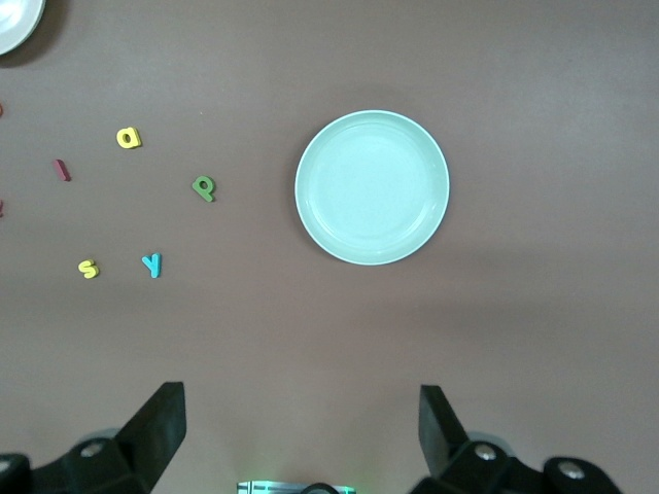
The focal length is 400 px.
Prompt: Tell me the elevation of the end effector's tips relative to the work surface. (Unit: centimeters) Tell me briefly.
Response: I'd estimate 39.4 cm.

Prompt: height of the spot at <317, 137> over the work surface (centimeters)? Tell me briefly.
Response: Its height is 2.3 cm.

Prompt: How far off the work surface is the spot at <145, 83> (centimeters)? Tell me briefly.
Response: It's 0.0 cm up.

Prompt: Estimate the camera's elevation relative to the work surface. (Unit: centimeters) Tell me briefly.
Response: It's 53.9 cm up.

